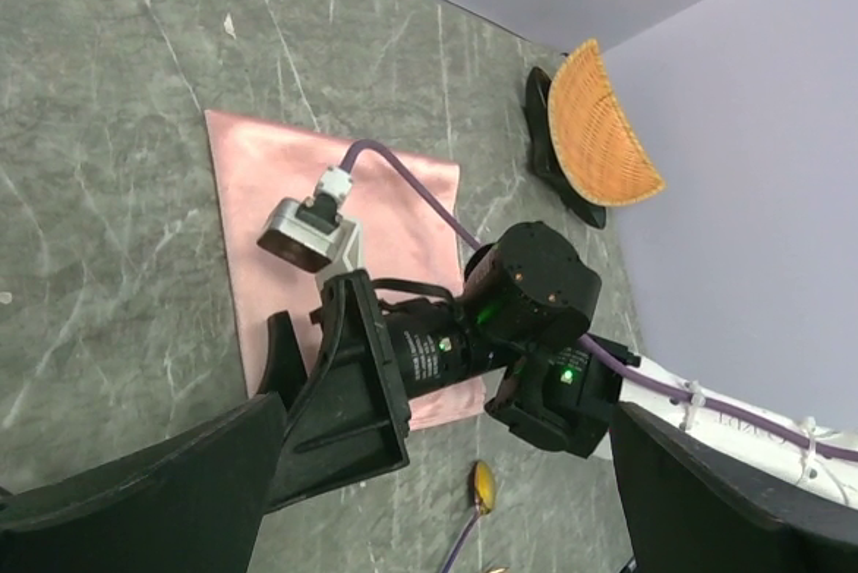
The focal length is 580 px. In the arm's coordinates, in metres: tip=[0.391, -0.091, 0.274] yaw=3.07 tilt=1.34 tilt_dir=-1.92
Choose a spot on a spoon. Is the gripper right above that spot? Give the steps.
Spoon: at (483, 493)
Going straight down, the gripper lands at: (107, 472)
Gap right in the image ≈ 0.314 m
Gap up in the image ≈ 0.009 m (as if seen from straight overhead; perspective puts the point's pixel below the landing spot)
Image right, in the arm's axes = (cos(yaw), sin(yaw)) = (cos(3.07), sin(3.07)) = (-0.997, 0.072)
Image up, in the arm's axes = (-sin(yaw), cos(yaw)) = (-0.072, -0.997)
Move = gap right × image right + gap up × image up = 0.314 × (-0.997, 0.072) + 0.009 × (-0.072, -0.997) = (-0.314, 0.014) m
Goal = tip + move = (0.391, -0.091) + (-0.314, 0.014) = (0.077, -0.077) m
Length of the move = √((-0.314)² + 0.014²) = 0.314 m
Lined up (within 0.02 m)? 0.314 ≥ 0.02, so no
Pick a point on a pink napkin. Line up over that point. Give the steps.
Pink napkin: at (268, 161)
Going straight down, the gripper lands at: (107, 472)
Gap right in the image ≈ 0.061 m
Gap up in the image ≈ 0.231 m
Image right, in the arm's axes = (cos(yaw), sin(yaw)) = (cos(3.07), sin(3.07)) = (-0.997, 0.072)
Image up, in the arm's axes = (-sin(yaw), cos(yaw)) = (-0.072, -0.997)
Move = gap right × image right + gap up × image up = 0.061 × (-0.997, 0.072) + 0.231 × (-0.072, -0.997) = (-0.077, -0.226) m
Goal = tip + move = (0.391, -0.091) + (-0.077, -0.226) = (0.314, -0.317) m
Length of the move = √((-0.077)² + (-0.226)²) = 0.239 m
Lined up already (within 0.02 m)? 0.239 ≥ 0.02, so no
